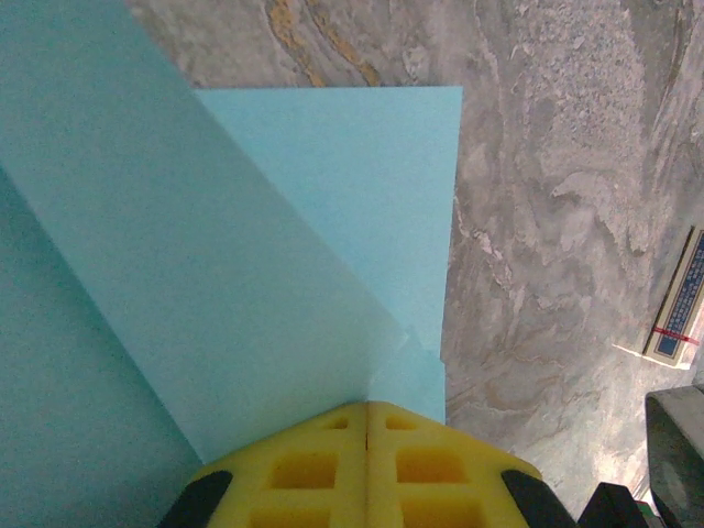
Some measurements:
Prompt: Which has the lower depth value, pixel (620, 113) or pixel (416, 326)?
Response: pixel (416, 326)

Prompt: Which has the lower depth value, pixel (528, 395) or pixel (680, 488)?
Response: pixel (680, 488)

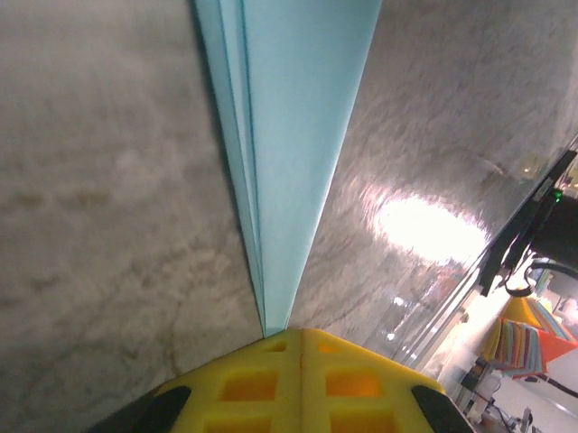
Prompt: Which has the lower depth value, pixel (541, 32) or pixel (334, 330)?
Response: pixel (334, 330)

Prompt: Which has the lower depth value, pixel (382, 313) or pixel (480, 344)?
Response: pixel (382, 313)

